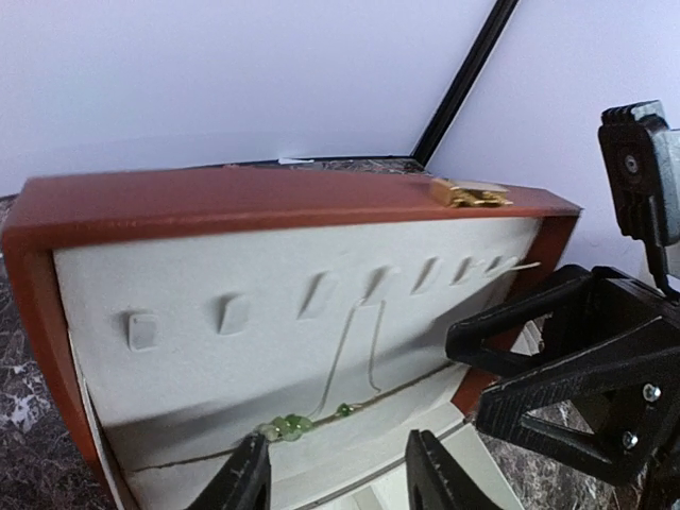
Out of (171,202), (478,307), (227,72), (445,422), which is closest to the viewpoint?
(171,202)

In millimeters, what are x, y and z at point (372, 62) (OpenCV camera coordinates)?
(65, -306, 518)

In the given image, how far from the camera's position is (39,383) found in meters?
0.20

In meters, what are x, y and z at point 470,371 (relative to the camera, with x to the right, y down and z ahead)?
(0.098, 0.081, 0.236)

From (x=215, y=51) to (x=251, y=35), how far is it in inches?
1.91

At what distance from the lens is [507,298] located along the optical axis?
8.18 inches

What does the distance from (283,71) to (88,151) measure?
0.27m

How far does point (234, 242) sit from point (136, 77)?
367mm

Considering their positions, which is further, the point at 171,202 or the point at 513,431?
the point at 513,431

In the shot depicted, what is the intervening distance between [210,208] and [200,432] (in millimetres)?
97

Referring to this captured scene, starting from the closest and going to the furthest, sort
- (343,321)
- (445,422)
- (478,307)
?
(343,321) → (478,307) → (445,422)

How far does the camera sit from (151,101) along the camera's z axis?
0.36 meters

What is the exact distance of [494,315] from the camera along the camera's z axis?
15.0cm

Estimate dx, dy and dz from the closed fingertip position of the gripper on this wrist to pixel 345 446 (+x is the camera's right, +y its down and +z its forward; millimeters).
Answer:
(6, 54, 95)

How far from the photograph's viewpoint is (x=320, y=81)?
19.38 inches

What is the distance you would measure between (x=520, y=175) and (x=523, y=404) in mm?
649

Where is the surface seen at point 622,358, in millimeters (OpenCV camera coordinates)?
(95, 33, 89)

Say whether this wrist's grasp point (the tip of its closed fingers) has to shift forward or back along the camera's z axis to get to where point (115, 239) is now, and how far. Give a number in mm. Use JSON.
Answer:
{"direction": "back", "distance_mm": 40}

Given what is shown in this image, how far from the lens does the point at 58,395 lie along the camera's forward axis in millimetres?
59

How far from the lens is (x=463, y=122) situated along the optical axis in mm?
706

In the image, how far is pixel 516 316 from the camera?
147 millimetres

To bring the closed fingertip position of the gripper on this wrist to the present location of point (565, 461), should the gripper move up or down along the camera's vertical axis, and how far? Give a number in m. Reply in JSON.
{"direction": "down", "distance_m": 0.021}

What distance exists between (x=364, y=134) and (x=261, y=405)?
59.1 centimetres

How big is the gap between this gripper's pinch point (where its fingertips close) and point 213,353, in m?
0.05

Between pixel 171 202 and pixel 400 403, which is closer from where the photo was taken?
pixel 171 202

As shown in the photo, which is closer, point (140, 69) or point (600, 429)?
point (600, 429)

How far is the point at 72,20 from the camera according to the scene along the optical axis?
238 millimetres
